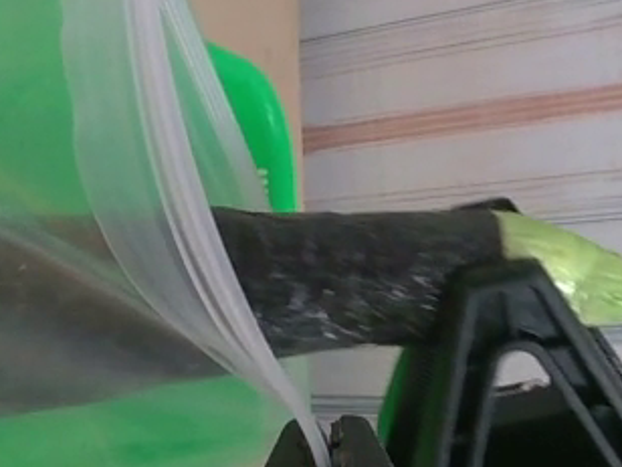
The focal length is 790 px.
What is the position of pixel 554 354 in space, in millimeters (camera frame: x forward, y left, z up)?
(137, -42, -21)

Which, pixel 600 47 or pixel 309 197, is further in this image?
pixel 309 197

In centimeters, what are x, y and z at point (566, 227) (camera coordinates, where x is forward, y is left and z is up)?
(77.3, -25.1, 0.6)

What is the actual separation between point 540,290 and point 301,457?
6.9cm

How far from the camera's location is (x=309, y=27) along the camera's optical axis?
91.3 cm

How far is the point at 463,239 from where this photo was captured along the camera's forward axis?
0.450ft

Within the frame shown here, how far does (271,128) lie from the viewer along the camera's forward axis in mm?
574

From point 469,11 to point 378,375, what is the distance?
39.9cm

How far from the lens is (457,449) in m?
0.149

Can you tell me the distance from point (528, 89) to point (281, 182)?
347mm

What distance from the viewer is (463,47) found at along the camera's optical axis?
83.2 centimetres

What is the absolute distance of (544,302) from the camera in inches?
5.35

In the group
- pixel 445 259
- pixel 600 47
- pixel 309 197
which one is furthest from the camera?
pixel 309 197

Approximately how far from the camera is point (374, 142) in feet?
2.846

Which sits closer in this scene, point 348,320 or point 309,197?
point 348,320

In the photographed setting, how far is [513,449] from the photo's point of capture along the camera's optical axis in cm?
16.7

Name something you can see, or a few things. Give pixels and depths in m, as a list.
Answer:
- dark eggplant (322,279): 0.135 m

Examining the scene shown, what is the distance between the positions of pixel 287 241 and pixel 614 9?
28.97 inches
